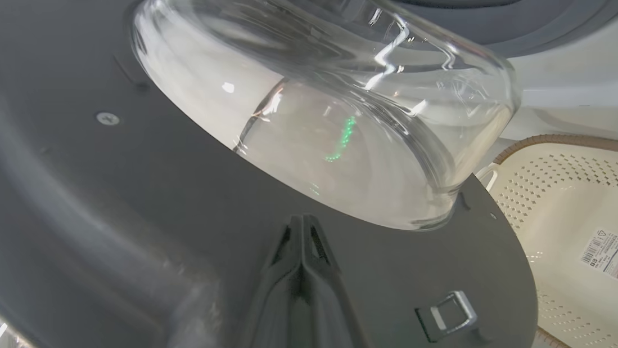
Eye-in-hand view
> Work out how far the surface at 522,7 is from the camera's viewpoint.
31 cm
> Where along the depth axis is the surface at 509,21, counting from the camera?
31 cm
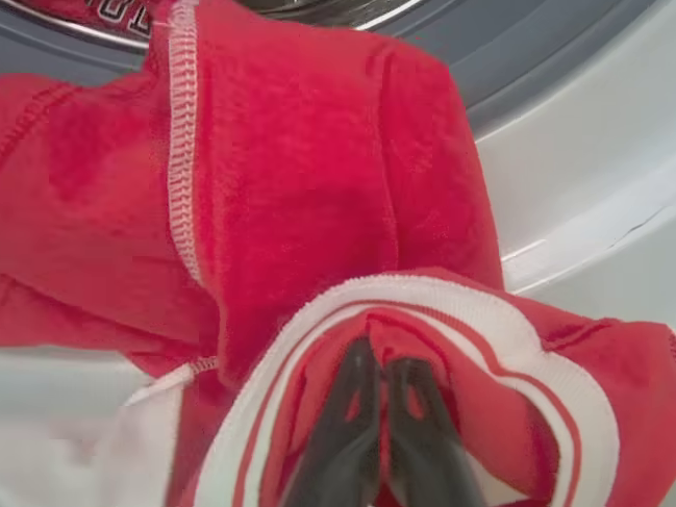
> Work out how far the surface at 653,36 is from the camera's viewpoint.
17 cm
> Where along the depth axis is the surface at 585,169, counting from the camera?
20 cm
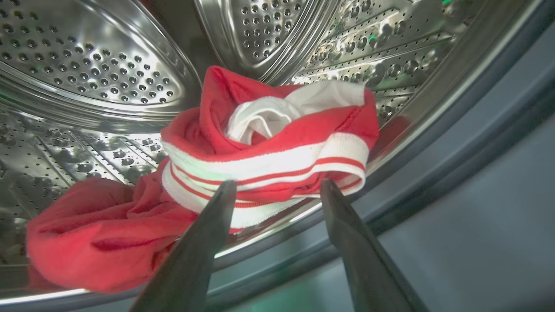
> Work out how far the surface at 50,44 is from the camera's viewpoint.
22 cm
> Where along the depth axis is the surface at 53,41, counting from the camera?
22 cm
